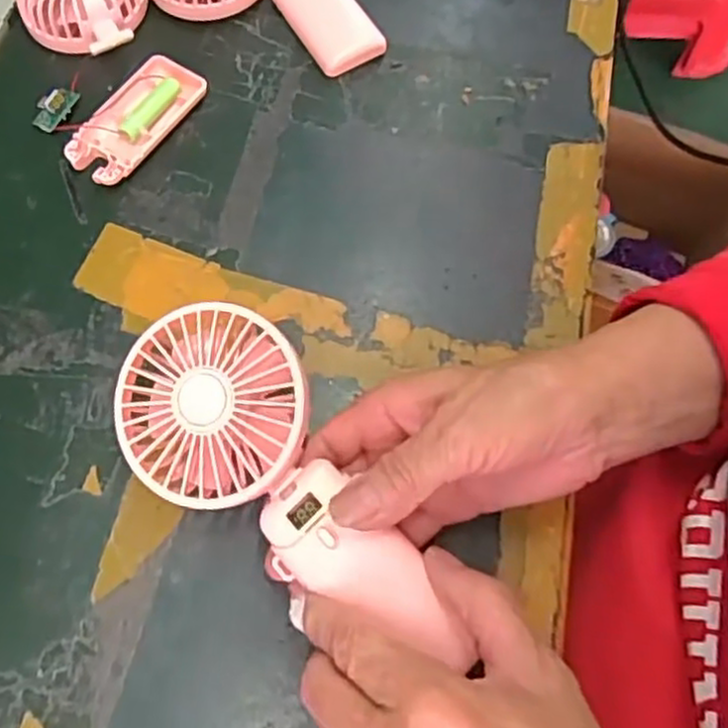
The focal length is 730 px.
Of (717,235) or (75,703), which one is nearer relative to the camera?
(75,703)

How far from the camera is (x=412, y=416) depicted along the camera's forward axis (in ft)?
1.06

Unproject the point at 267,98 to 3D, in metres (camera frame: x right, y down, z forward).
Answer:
(-0.061, -0.171, 0.439)

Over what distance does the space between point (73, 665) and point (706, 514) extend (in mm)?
276

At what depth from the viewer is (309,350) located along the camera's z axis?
0.39 m

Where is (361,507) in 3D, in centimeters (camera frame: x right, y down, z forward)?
(-0.5, 5.3, 31.0)

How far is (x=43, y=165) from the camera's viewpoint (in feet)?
1.33

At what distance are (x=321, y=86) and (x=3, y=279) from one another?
23.0 cm

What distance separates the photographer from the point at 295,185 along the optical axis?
0.42 m

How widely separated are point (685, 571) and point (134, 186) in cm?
32.6

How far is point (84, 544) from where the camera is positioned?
349 mm

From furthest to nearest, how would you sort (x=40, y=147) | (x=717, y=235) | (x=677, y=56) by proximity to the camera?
(x=677, y=56), (x=717, y=235), (x=40, y=147)

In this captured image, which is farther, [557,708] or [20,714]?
[20,714]

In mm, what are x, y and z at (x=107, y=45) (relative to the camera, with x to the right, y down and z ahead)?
(-164, -204, 416)

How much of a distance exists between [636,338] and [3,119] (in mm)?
378

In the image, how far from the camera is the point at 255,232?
0.41m

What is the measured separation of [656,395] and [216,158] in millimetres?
260

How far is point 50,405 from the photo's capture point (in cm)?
36.7

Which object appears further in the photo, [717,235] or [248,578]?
[717,235]

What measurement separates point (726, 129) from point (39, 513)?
140.8 cm

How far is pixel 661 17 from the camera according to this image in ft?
3.98

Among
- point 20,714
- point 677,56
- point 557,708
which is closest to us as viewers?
point 557,708

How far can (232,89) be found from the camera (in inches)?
17.31
